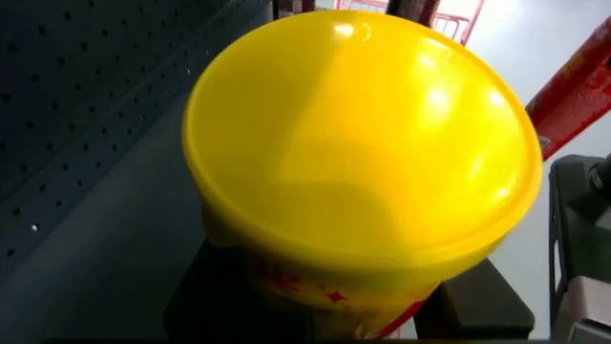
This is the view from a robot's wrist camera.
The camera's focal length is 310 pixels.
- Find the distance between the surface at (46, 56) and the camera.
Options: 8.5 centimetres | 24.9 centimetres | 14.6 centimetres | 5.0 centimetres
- 24.9 centimetres
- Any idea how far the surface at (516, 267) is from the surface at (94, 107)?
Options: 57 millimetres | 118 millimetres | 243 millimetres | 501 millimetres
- 501 millimetres
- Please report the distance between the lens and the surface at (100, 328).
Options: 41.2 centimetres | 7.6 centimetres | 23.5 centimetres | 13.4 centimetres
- 23.5 centimetres
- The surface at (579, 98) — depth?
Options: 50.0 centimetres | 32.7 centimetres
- 32.7 centimetres
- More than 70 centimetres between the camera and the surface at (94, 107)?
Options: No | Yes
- No
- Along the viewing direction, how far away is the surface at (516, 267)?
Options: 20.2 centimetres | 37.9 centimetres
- 37.9 centimetres
